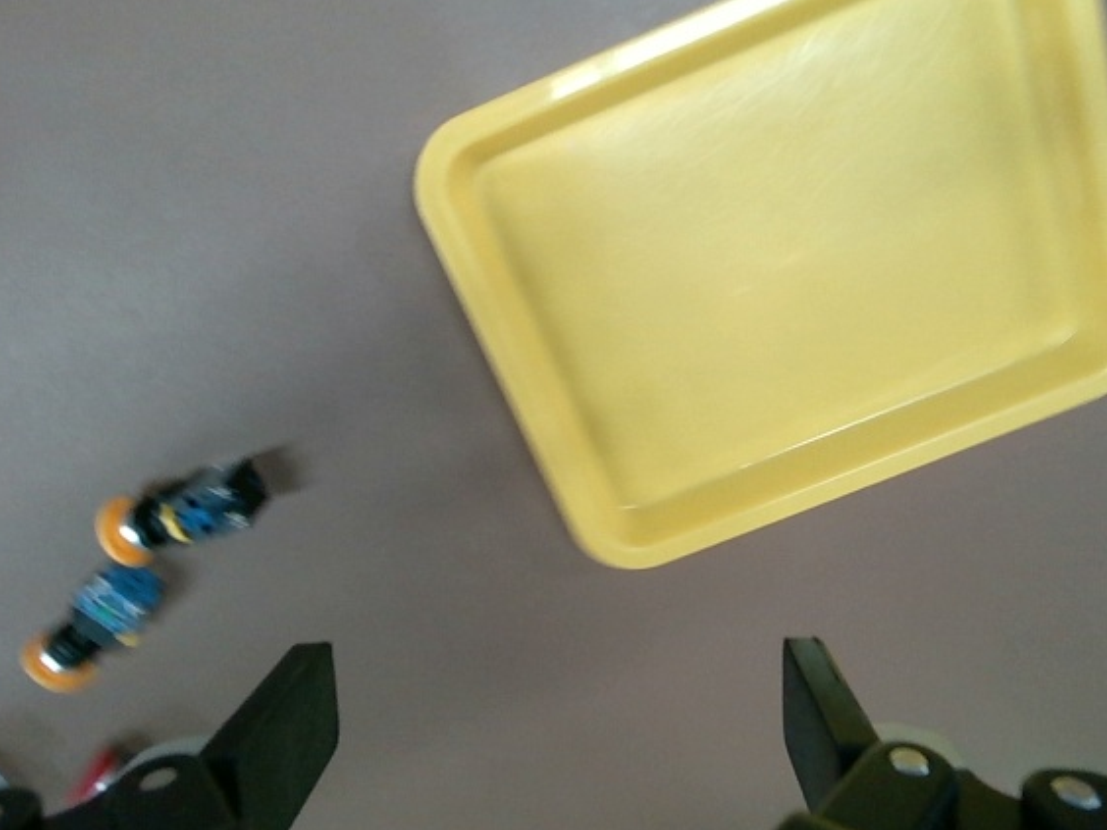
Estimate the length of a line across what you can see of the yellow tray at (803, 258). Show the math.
Real size ≈ 26.5 cm
Edge pixels: (724, 0), (926, 463)
Size in pixels = √((926 − 724)² + (463 − 0)²) = 505 px
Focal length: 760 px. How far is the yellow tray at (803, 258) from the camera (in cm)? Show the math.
Depth = focal length × real size / size in pixels = 760 × 26.5 / 505 = 39.9 cm
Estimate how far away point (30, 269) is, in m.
0.401
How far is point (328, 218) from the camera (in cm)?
39.7
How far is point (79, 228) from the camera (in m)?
0.395
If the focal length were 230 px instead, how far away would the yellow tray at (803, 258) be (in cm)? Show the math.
Depth = focal length × real size / size in pixels = 230 × 26.5 / 505 = 12.1 cm
